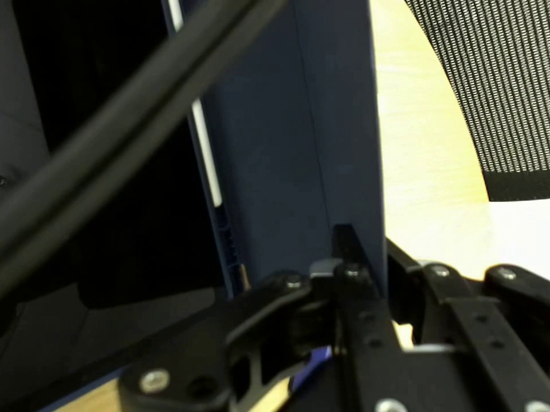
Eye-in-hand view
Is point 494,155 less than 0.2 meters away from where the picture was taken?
no
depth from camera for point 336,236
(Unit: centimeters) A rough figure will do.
16 centimeters
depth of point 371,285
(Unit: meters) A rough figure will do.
0.12 meters
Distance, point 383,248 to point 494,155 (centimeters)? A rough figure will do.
49 centimeters
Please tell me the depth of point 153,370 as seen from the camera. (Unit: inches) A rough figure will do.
3 inches
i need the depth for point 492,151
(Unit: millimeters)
546 millimeters
